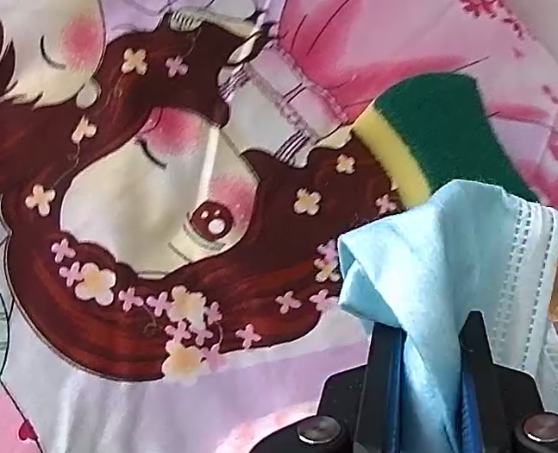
**Say which is more distant from the camera: the point at (189, 377) or the point at (416, 67).**
the point at (416, 67)

**closer one? the point at (215, 191) / the point at (317, 15)**
the point at (215, 191)

**What depth would a depth sensor at the camera report for the point at (322, 213) in millimeters? Roughly is fine.**
about 256 millimeters

**how far away is the point at (147, 267) from the camera in this shot
(Unit: millimeters) Roughly is fine.**
about 222 millimeters

**Give me the direct distance from the point at (147, 267) to the point at (189, 377). (Unit: millimeters) Roughly is fine.**
about 49 millimeters

**How long would a straight line from the point at (215, 191) to the point at (454, 172) be in millimeters? Roughly is fine.**
about 118 millimeters

**What distance is the point at (454, 172) from the camera at in millimeters? Roughly is fine.**
about 254 millimeters

